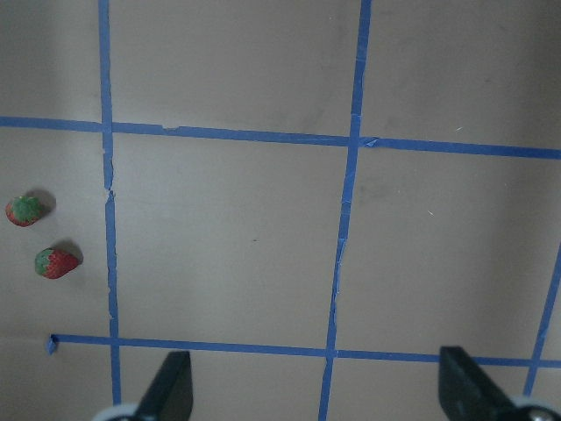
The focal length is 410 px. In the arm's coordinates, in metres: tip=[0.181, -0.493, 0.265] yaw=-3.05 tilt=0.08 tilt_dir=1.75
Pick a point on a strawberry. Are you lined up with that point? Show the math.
Strawberry: at (53, 262)
Where the gripper would land: (294, 221)
Error right in the image ≈ -0.240 m
Error up in the image ≈ -0.029 m
Image right, in the arm's axes = (cos(yaw), sin(yaw)) = (cos(-3.05), sin(-3.05)) = (-0.996, -0.091)
Image up, in the arm's axes = (-sin(yaw), cos(yaw)) = (0.091, -0.996)
Move = error right × image right + error up × image up = -0.240 × (-0.996, -0.091) + (-0.029) × (0.091, -0.996) = (0.236, 0.051) m
Goal = tip + move = (0.181, -0.493) + (0.236, 0.051) = (0.417, -0.442) m
Length of the move = √(0.236² + 0.051²) = 0.241 m
Lined up (within 0.02 m)? 0.241 ≥ 0.02, so no
